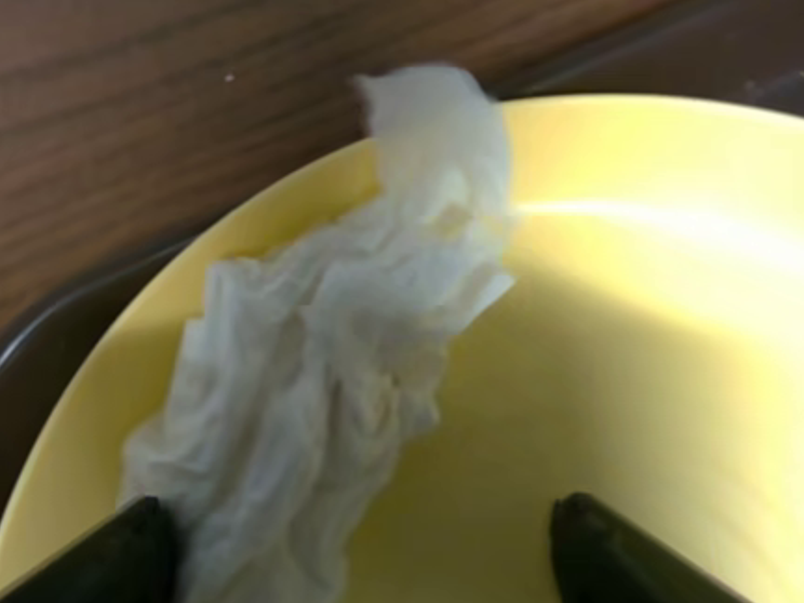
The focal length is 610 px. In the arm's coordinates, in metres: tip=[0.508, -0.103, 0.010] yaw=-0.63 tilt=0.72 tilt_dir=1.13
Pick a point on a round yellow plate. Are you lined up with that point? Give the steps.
Round yellow plate: pixel (689, 350)
Spot straight below the gripper: (357, 525)
Error right in the image: about 0.056 m
Error up in the image: about 0.028 m
Image right, in the arm's axes = (cos(yaw), sin(yaw)) = (cos(-0.63), sin(-0.63)) = (0.808, -0.589)
Image up, in the arm's axes = (-sin(yaw), cos(yaw)) = (0.589, 0.808)
Move = error right * image right + error up * image up = 0.056 * (0.808, -0.589) + 0.028 * (0.589, 0.808) = (0.062, -0.010) m
Goal = tip + move = (0.508, -0.103) + (0.062, -0.010) = (0.570, -0.113) m
Length of the move = sqrt(0.062^2 + (-0.010)^2) = 0.063 m
Lined up (within 0.02 m)? 0.063 >= 0.02, so no
